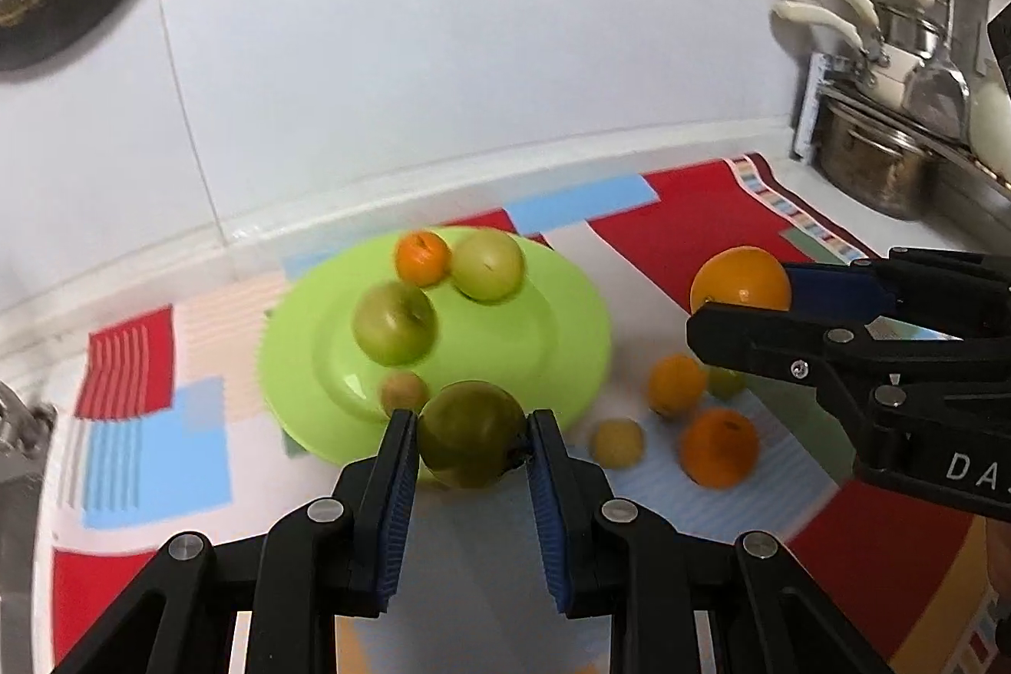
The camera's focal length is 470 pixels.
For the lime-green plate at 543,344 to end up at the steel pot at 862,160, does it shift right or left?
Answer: right
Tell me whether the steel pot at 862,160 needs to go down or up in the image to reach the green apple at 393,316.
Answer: down
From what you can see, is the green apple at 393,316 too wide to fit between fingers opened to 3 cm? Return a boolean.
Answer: true
